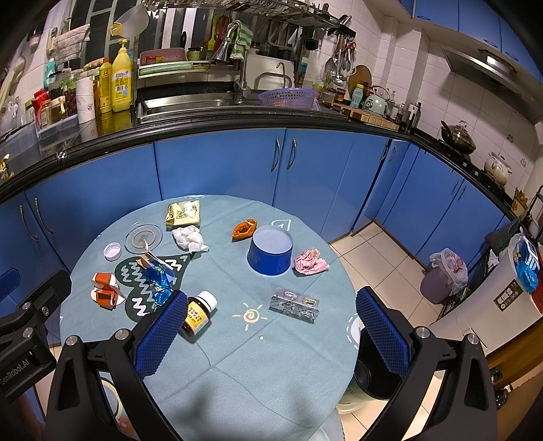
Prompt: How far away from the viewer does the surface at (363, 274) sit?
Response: ~117.1 cm

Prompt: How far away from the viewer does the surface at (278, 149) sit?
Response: ~59.6 cm

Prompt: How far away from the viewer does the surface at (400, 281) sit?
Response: ~116.4 cm

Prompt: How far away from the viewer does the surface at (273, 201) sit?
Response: ~74.5 cm

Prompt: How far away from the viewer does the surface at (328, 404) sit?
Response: ~19.9 cm

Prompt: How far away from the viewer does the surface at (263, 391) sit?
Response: ~21.0 cm

